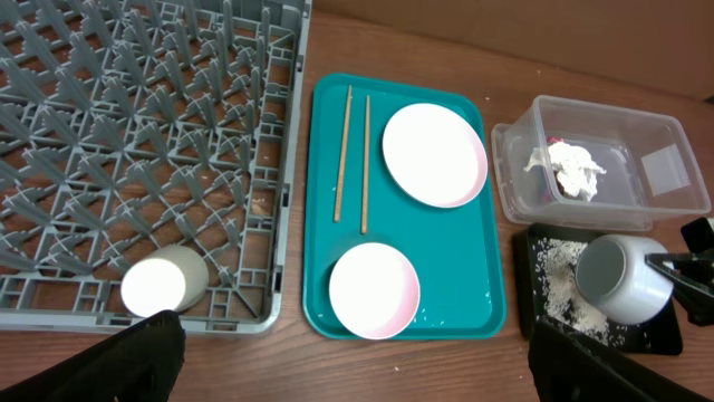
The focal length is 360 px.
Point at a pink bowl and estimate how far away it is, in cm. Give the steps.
Location: (375, 290)
Edge pixels: (341, 257), (407, 324)
Size in the image = sqrt((407 - 341)^2 + (324 - 257)^2) = 94 px
Physical size: about 11.8 cm
Depth = focal length * physical size / size in the image = 360 * 11.8 / 94 = 45.2 cm
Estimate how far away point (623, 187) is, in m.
0.70
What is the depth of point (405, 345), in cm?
49.5
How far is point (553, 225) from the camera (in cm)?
58.1
